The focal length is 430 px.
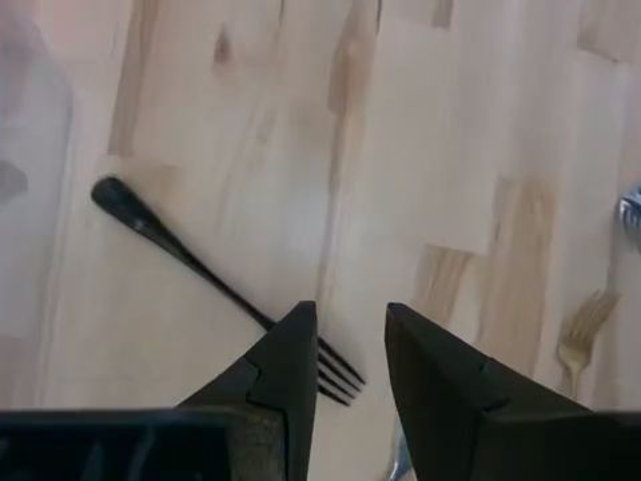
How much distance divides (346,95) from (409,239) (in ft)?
0.29

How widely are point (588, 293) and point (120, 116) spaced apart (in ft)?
0.96

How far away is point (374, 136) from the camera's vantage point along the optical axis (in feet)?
0.81

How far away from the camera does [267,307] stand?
0.23m

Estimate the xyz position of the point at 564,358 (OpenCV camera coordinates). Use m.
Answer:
(0.150, 0.073, 0.267)

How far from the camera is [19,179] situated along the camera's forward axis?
0.20 m

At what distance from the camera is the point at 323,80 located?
0.24m

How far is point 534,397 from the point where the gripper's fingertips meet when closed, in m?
0.05

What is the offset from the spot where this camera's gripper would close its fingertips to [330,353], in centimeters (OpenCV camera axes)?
(-0.3, 4.1, 12.5)

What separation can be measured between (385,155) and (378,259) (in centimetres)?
5.9

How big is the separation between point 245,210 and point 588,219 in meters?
0.21

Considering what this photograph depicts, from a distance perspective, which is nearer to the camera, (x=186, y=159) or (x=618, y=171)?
(x=186, y=159)

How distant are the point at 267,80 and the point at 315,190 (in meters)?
0.06

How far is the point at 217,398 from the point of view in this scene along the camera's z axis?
0.196ft

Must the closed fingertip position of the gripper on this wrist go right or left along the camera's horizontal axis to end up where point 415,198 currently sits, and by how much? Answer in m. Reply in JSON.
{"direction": "right", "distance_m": 0.046}

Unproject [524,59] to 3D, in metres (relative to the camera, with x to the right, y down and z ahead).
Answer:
(0.126, -0.112, 0.268)

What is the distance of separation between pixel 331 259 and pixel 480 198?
9.8 centimetres

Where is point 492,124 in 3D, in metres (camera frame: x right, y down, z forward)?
(0.103, -0.070, 0.262)

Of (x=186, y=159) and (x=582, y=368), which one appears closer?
(x=186, y=159)

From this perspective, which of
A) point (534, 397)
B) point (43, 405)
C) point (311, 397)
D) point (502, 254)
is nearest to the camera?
point (534, 397)

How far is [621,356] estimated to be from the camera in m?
0.28

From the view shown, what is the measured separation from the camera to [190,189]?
223 millimetres

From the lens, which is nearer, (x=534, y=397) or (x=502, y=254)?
(x=534, y=397)

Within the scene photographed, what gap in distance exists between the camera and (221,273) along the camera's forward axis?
225mm

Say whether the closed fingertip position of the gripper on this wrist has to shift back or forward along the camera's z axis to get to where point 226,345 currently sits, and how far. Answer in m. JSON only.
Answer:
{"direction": "forward", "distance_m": 0.115}

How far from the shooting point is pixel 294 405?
63 mm

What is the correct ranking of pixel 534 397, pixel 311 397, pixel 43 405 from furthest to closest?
pixel 43 405 → pixel 311 397 → pixel 534 397
